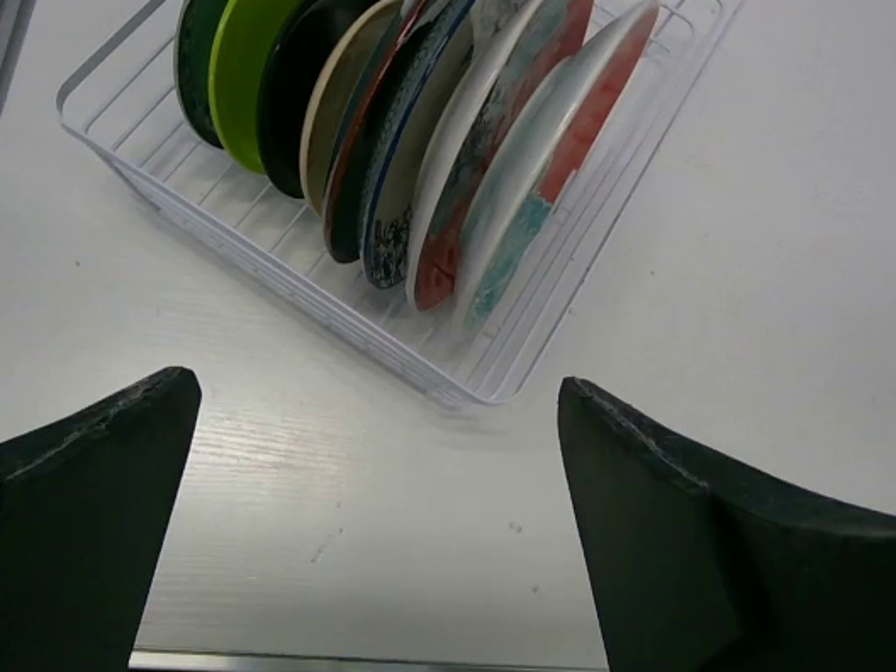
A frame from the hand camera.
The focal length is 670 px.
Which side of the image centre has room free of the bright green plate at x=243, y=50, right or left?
right
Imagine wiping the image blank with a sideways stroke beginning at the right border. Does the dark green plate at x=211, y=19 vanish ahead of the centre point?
no
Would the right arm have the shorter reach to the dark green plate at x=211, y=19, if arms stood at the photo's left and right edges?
no
